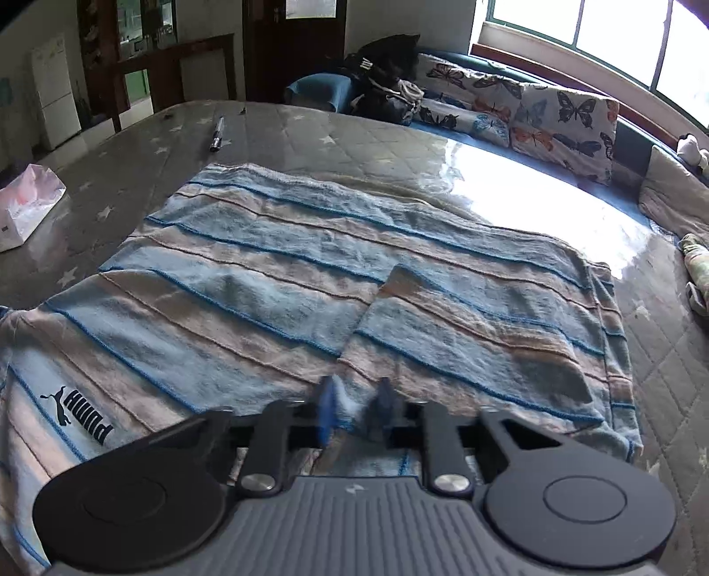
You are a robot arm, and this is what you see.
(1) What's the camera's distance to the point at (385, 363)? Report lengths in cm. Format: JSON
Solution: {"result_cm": 20.4}
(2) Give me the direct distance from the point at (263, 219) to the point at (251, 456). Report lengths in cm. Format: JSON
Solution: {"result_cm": 28.6}
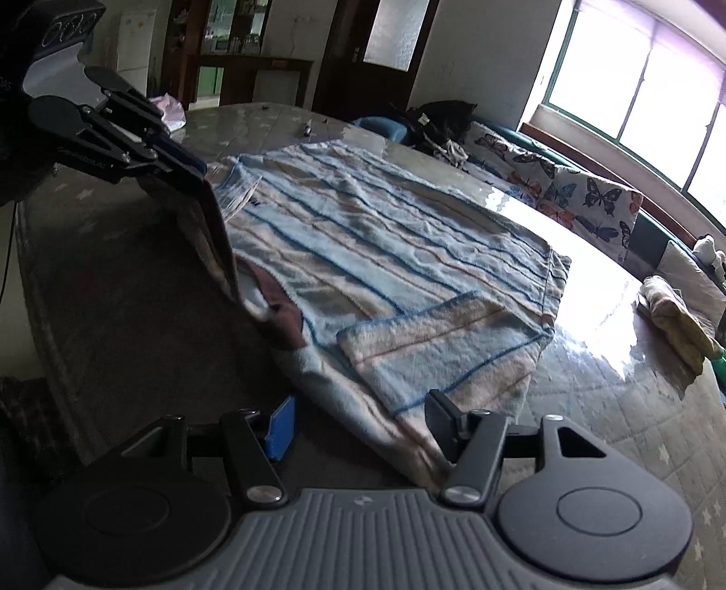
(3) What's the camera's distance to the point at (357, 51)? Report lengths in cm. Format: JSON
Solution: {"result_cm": 227.3}
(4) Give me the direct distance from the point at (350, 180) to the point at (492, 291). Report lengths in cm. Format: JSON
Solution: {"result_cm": 23.5}
